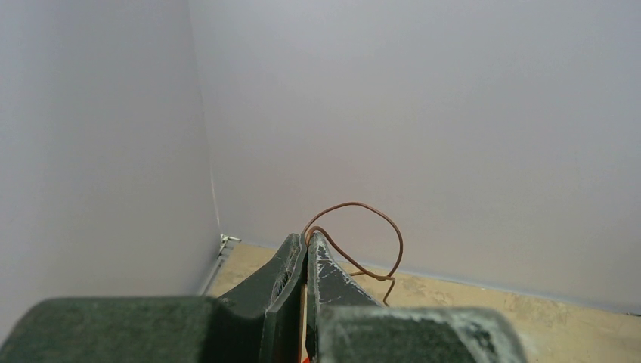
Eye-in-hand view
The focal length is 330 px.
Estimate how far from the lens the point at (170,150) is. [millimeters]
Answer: It's about 627 mm away.
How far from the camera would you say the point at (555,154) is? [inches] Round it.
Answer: Around 25 in.
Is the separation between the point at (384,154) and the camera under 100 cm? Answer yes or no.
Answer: yes
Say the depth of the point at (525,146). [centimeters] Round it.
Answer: Close to 64 cm.
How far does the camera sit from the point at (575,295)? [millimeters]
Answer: Estimated at 850 mm.
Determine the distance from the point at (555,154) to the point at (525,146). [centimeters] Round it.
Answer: About 6 cm apart.
